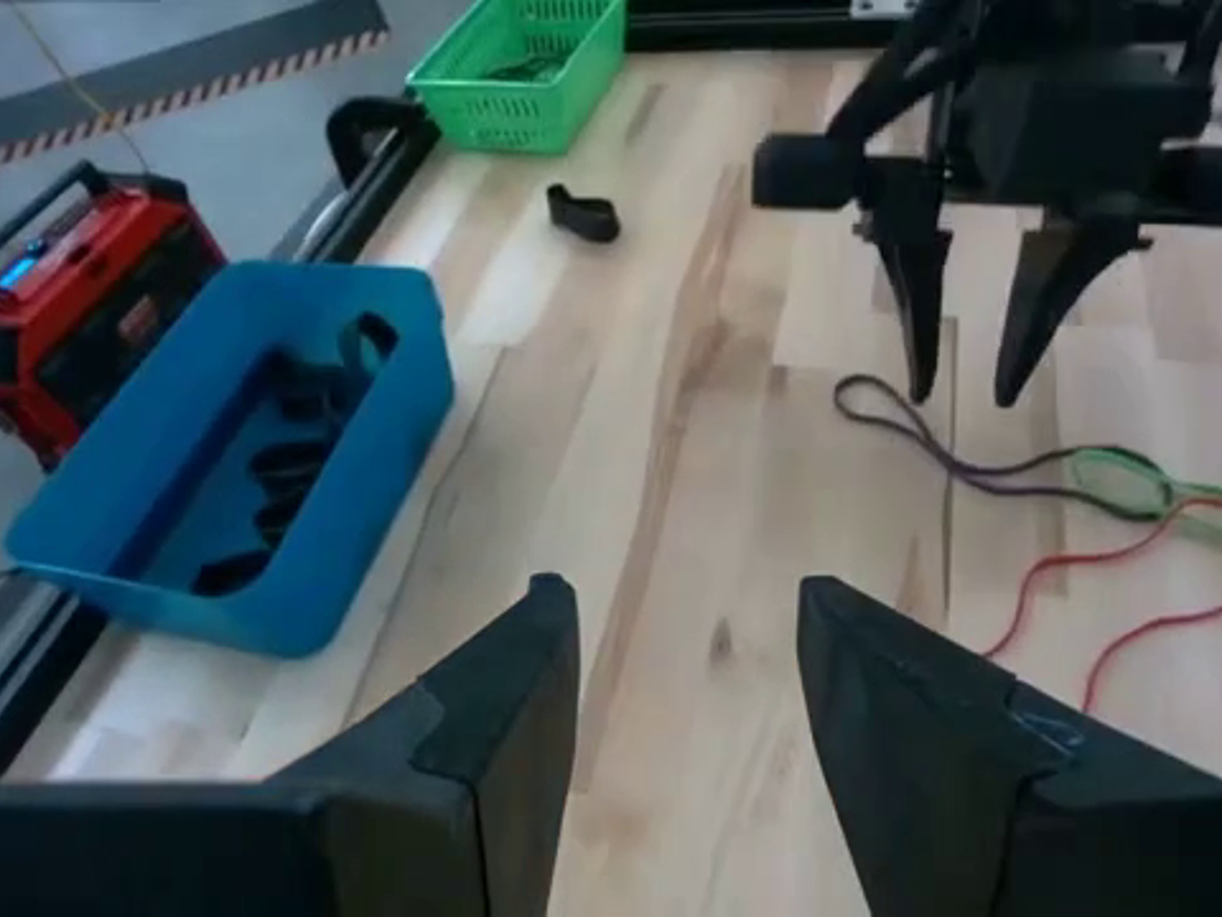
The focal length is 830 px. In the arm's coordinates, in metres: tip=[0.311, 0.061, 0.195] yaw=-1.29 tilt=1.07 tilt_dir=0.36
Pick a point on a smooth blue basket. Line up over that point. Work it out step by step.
Smooth blue basket: at (146, 500)
Where the gripper would land: below the picture
Gap right in the picture ≈ -0.262 m
Gap up in the picture ≈ 0.186 m
Picture right, in the arm's axes = (cos(yaw), sin(yaw)) = (cos(-1.29), sin(-1.29)) = (0.277, -0.961)
Picture up, in the arm's axes = (-sin(yaw), cos(yaw)) = (0.961, 0.277)
Move = gap right * picture right + gap up * picture up = -0.262 * (0.277, -0.961) + 0.186 * (0.961, 0.277) = (0.106, 0.303) m
Goal = tip + move = (0.311, 0.061) + (0.106, 0.303) = (0.417, 0.364) m
Distance to move = sqrt(0.106^2 + 0.303^2) = 0.321 m
Lined up before moving (within 0.02 m)? 0.321 >= 0.02, so no
